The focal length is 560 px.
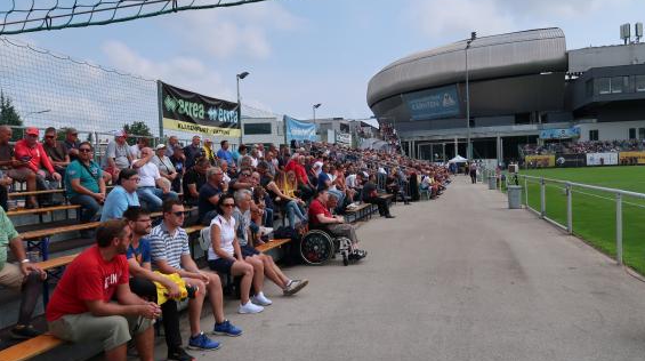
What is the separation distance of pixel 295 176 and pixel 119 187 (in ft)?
25.5

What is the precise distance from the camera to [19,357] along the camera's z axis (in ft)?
13.1

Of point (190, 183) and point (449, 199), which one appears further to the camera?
point (449, 199)

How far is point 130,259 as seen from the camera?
5189 millimetres

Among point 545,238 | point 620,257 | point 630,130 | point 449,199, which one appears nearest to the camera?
point 620,257

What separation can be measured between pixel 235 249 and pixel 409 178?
20493 mm

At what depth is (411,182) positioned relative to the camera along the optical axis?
25886 millimetres

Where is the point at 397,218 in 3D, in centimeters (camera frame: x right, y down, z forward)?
(238, 121, 1777)

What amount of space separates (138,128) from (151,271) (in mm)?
8508

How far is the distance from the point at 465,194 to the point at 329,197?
1834 centimetres

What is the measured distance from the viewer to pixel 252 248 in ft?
25.6

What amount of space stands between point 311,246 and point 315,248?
9cm

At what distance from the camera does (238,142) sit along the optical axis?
17354mm

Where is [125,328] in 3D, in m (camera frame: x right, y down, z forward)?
(-1.54, 1.16, 4.39)

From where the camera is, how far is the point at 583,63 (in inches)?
3007

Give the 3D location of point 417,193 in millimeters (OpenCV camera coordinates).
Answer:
(4332, 601, 25680)

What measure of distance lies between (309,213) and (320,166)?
22.1 ft

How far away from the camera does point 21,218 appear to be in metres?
8.69

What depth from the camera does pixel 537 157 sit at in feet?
203

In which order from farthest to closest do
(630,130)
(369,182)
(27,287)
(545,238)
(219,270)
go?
(630,130) > (369,182) > (545,238) > (219,270) > (27,287)

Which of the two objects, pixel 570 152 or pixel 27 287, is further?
pixel 570 152

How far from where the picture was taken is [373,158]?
33.5m

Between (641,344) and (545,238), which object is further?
(545,238)
